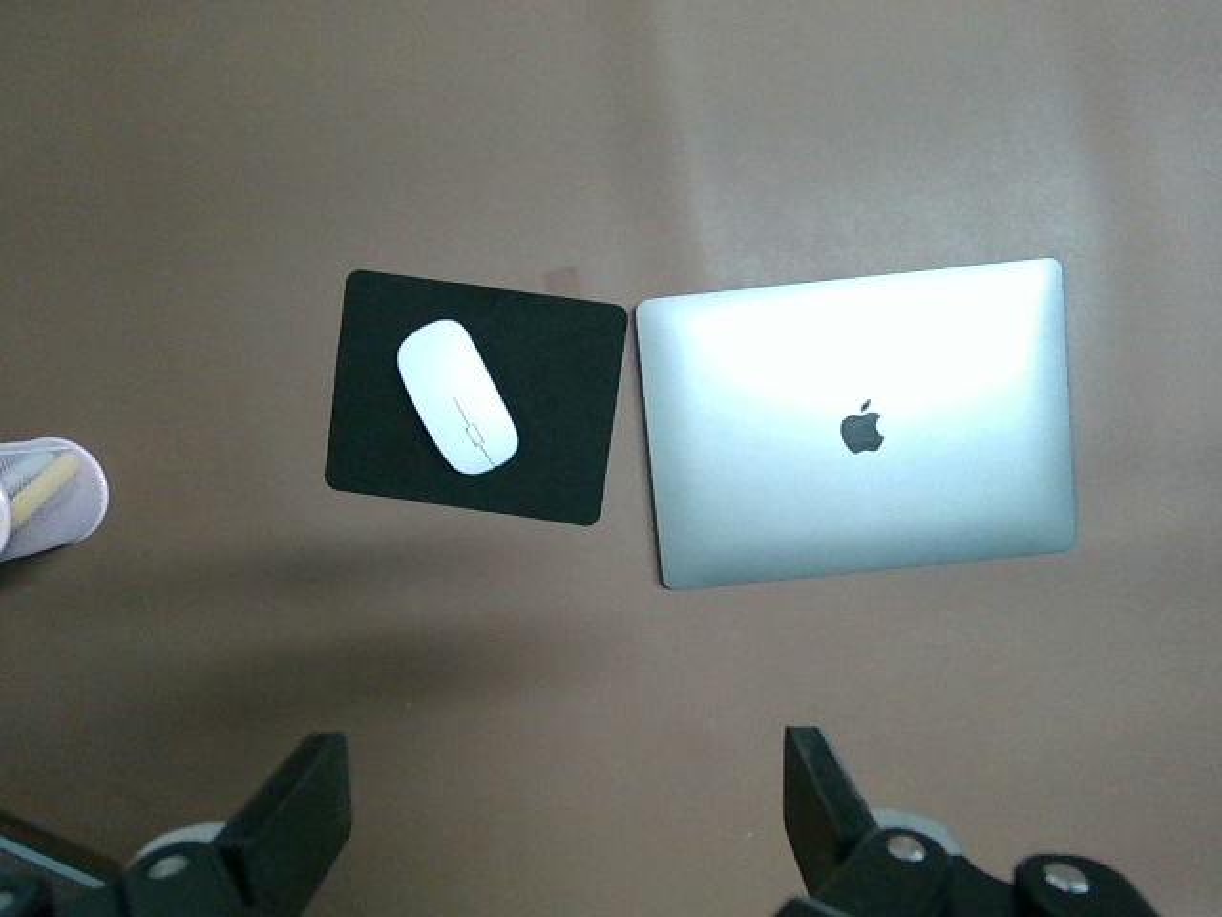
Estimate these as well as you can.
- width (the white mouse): 5.5 centimetres
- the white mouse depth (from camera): 51.6 centimetres
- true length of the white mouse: 11.1 centimetres
